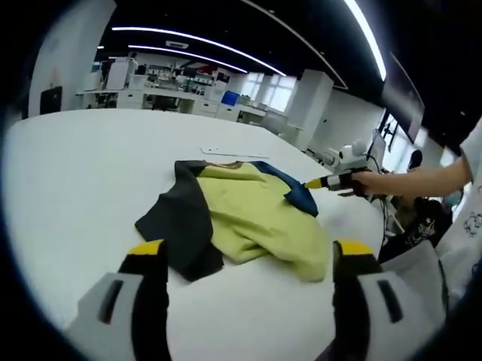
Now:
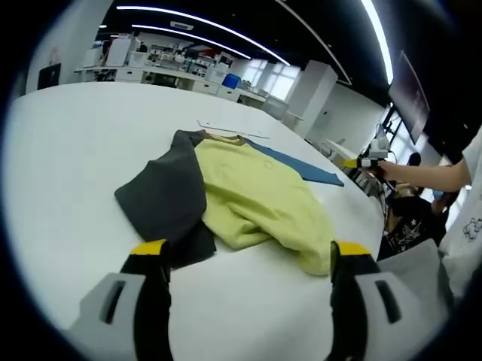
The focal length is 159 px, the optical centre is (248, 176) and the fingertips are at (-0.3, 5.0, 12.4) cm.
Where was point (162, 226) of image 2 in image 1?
[178, 248]
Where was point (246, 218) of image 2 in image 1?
[246, 237]
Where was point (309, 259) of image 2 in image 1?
[303, 268]
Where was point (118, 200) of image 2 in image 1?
[139, 230]
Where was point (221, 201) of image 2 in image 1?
[225, 225]
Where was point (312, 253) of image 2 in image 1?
[306, 263]
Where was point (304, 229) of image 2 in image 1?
[298, 242]
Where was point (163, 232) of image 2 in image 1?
[179, 253]
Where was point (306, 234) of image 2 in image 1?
[300, 247]
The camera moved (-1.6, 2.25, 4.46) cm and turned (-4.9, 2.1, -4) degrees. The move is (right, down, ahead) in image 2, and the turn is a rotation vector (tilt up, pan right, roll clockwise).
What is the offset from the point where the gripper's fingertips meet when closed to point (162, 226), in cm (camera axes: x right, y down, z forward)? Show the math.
In image 1: (178, 248)
Lens distortion: too large to triangulate
Depth ≈ 15.6 cm
Right of the camera ≈ -9.8 cm
Down from the camera ≈ 5.7 cm
Offset = (right, down, depth) − fingertips = (-9.8, 5.7, 15.6) − (-0.3, 5.0, 12.4) = (-9.5, 0.7, 3.2) cm
Between the fingers? no
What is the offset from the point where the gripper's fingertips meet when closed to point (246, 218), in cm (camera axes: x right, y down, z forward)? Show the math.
In image 1: (246, 237)
Lens distortion: small
With the camera's turn undone = (246, 237) rotated by (4.9, -2.1, 4) degrees = (237, 221)
Disparity in x = 237 − 246 = -9 px, too small to triangulate
Depth ≈ 21.9 cm
Right of the camera ≈ -0.2 cm
Down from the camera ≈ 6.0 cm
Offset = (right, down, depth) − fingertips = (-0.2, 6.0, 21.9) − (-0.3, 5.0, 12.4) = (0.1, 1.0, 9.5) cm
Between the fingers? no
